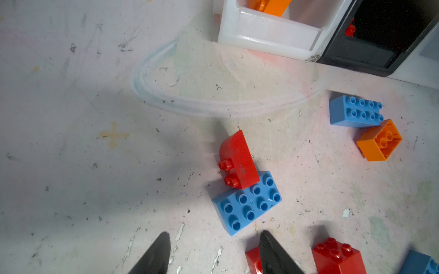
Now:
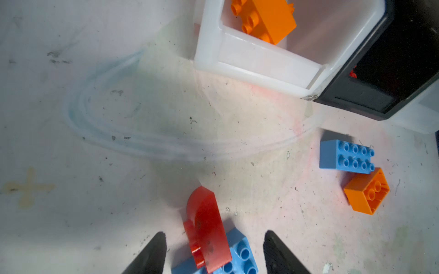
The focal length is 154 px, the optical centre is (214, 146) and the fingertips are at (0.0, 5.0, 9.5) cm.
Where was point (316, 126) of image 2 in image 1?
[323, 88]
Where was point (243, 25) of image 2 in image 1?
[254, 4]
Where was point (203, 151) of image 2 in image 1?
[228, 110]
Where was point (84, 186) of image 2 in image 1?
[147, 135]
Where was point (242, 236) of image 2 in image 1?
[266, 171]
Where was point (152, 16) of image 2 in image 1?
[183, 12]
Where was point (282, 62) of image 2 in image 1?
[286, 30]
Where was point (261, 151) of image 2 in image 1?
[276, 110]
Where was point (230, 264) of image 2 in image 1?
[258, 189]
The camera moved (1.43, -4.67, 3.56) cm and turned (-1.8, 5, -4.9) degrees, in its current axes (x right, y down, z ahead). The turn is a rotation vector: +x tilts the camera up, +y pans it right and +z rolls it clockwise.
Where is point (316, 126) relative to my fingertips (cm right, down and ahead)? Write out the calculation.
Same point in image 1: (323, 88)
Lens distortion: small, but non-square pixels can throw off triangulation
Estimated depth ≈ 18.9 cm
Right of the camera ≈ 12.5 cm
Down from the camera ≈ -2.3 cm
Offset = (right, down, depth) - fingertips = (12.5, -2.3, 18.9) - (0.0, 5.0, 9.5) = (12.5, -7.3, 9.4) cm
Would closing now pinch that exact spot? no
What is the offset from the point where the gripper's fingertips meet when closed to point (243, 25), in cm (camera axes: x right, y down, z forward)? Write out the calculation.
Same point in image 1: (254, 4)
Lens distortion: small, but non-square pixels can throw off triangulation
Estimated depth ≈ 13.3 cm
Right of the camera ≈ 2.5 cm
Down from the camera ≈ -9.8 cm
Offset = (right, down, depth) - fingertips = (2.5, -9.8, 13.3) - (0.0, 5.0, 9.5) = (2.5, -14.8, 3.8) cm
Would closing now pinch that exact spot? no
